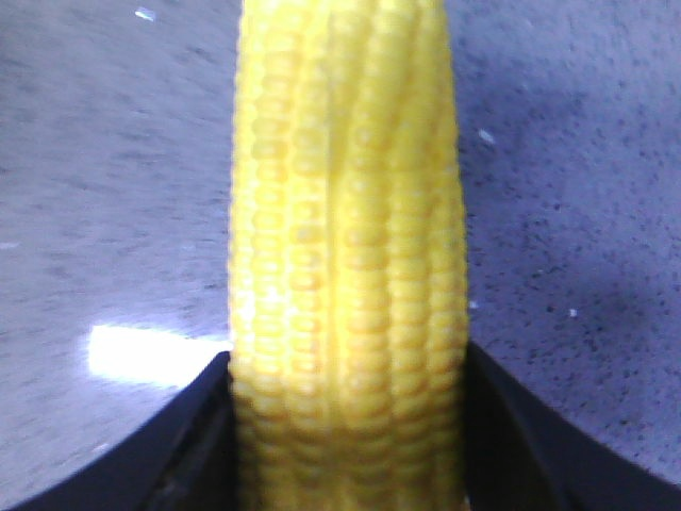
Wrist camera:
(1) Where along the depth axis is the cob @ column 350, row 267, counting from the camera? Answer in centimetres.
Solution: 8.8 centimetres
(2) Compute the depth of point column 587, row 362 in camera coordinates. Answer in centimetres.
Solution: 22.0 centimetres
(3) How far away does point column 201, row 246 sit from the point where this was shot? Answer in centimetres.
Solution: 23.3 centimetres
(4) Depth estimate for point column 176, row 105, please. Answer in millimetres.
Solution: 235 millimetres
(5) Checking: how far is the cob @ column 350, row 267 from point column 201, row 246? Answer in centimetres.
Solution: 15.8 centimetres
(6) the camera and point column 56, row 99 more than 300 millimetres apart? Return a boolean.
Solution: False
